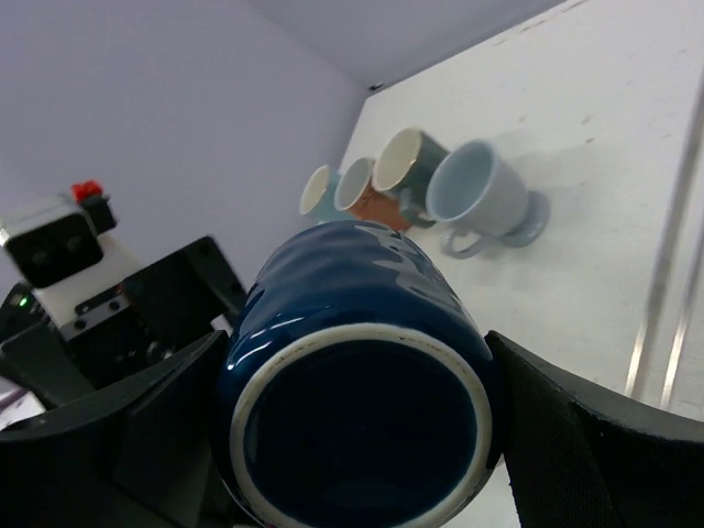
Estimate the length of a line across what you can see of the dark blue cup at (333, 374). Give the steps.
Actual size ~ 6.3 cm
Endpoints: (221, 374), (501, 374)
Apparent size = 501 - 221 = 280 px
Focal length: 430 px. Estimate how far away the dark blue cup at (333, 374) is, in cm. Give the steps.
Depth = focal length * actual size / apparent size = 430 * 6.3 / 280 = 9.7 cm
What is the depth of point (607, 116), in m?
0.411
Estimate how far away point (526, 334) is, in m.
0.400
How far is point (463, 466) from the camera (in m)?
0.101
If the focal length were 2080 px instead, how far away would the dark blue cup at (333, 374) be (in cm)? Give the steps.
Depth = focal length * actual size / apparent size = 2080 * 6.3 / 280 = 46.8 cm
